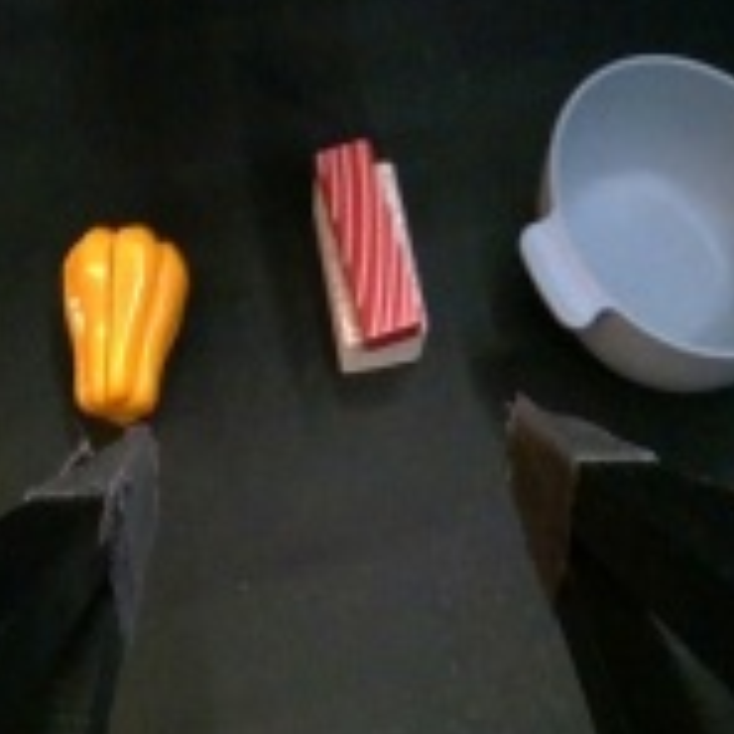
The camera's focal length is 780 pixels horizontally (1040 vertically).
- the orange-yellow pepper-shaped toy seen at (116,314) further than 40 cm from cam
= nope
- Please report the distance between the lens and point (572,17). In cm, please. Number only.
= 43.5
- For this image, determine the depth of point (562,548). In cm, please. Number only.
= 13.0
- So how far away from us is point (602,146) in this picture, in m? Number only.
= 0.370
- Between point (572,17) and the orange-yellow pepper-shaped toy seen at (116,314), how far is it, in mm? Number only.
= 282
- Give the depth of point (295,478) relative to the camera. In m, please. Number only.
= 0.319
